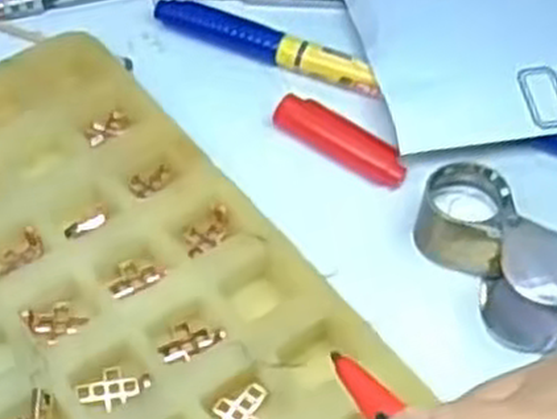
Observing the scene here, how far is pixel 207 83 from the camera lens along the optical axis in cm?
33.1

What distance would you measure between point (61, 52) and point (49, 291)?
90mm

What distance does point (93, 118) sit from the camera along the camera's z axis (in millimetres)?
301

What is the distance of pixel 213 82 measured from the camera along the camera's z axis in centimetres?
33.2

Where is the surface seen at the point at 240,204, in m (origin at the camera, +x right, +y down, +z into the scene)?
(-0.011, -0.001, 0.279)

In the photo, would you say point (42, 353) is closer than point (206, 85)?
Yes

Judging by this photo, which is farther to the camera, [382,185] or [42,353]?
[382,185]

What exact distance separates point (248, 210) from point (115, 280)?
1.74 inches

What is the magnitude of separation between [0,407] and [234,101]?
0.143 metres

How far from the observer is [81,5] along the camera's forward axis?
343 mm

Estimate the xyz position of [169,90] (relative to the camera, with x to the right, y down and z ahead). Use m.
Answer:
(-0.038, -0.041, 0.331)

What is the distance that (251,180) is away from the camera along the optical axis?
0.321 meters

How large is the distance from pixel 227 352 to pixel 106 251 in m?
0.047

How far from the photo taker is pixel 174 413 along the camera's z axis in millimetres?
238

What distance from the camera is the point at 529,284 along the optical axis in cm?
26.2

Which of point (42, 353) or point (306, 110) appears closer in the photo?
point (42, 353)

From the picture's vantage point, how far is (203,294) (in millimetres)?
261

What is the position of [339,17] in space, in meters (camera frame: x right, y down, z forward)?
(0.021, -0.068, 0.350)

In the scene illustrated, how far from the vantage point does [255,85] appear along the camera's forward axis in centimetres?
33.0

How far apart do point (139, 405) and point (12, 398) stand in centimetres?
3.3

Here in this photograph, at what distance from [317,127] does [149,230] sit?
7.2 centimetres
